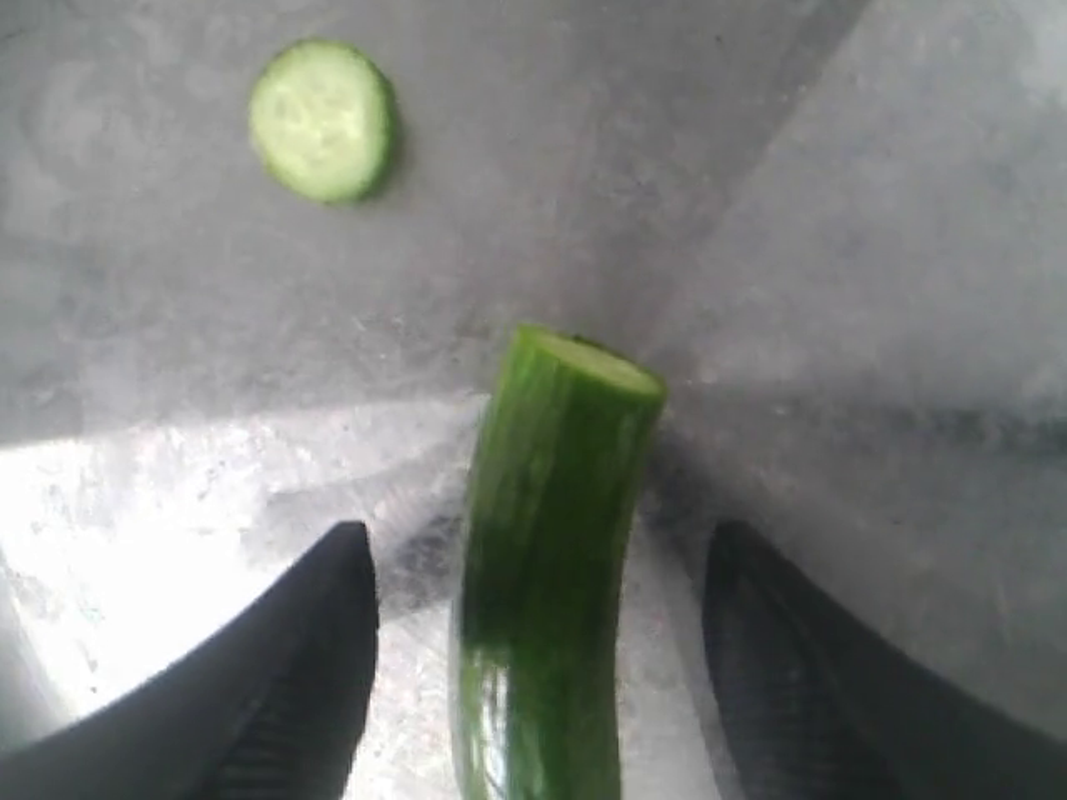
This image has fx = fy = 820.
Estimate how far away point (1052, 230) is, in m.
0.135
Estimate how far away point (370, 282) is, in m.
0.134
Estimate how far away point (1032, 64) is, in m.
0.135
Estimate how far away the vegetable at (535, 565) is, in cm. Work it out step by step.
Actual span ≈ 2.3 cm
Edge pixels: (463, 558), (620, 575)
Apparent span = √((620 − 463)² + (575 − 558)²) = 158 px
Distance = focal length × actual span / apparent span = 820 × 2.3 / 158 = 11.9 cm
